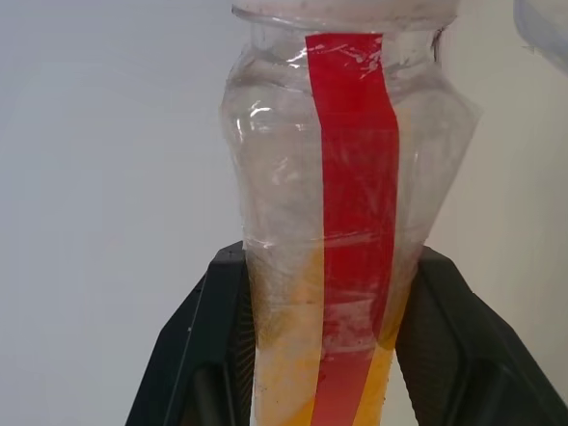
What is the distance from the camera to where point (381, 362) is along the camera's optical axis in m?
0.083

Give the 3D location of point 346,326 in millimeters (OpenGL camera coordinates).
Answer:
(13, -23, -76)

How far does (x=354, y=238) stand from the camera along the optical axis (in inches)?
2.64

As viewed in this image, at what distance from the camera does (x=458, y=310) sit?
0.064 metres

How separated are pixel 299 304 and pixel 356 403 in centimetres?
3.1

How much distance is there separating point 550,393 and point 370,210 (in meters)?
0.042

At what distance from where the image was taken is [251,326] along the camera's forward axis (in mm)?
75

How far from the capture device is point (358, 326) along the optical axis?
0.250 feet

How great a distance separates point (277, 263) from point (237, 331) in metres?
0.015

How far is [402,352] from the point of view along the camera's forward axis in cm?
8.0

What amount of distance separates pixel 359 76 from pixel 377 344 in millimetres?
54

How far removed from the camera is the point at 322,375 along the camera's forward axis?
0.081 meters

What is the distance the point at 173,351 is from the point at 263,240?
0.025 meters

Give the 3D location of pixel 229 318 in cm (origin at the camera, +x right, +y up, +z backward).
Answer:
(-0.9, -1.8, -6.3)

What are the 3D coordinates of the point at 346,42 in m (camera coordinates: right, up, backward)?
(0.011, 0.029, -0.066)

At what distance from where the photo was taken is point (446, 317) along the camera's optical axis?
63 mm

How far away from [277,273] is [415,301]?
1.06 inches

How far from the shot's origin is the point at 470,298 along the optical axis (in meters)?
0.066
